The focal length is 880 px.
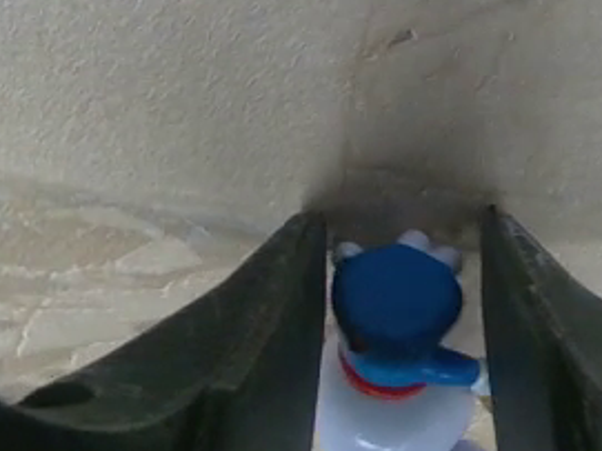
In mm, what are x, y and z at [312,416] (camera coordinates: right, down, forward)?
(2, 27, 131)

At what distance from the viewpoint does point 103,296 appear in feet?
0.556

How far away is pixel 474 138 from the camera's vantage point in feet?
0.443

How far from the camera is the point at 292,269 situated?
0.116 meters

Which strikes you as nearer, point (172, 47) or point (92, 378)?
point (92, 378)

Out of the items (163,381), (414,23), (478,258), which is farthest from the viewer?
(478,258)

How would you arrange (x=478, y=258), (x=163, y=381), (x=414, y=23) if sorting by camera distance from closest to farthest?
(x=163, y=381) < (x=414, y=23) < (x=478, y=258)

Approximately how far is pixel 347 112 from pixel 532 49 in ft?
0.097

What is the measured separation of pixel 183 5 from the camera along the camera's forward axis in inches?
4.86

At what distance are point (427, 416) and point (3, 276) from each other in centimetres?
8.1

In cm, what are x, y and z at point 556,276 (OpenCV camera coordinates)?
(3.2, 0.7, 11.0)

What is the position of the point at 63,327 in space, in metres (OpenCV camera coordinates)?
(-0.045, 0.019, 0.177)

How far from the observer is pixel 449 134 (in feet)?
0.442

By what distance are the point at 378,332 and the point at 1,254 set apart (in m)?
0.072

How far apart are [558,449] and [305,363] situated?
5.1 cm

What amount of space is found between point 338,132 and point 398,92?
0.48 inches

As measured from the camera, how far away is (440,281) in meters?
0.138

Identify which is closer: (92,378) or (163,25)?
(92,378)

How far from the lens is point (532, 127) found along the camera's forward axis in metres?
0.132

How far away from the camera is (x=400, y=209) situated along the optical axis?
14.7cm

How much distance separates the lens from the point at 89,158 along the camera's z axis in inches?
5.72

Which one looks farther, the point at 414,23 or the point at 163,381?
the point at 414,23

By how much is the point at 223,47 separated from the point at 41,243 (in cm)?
5.5
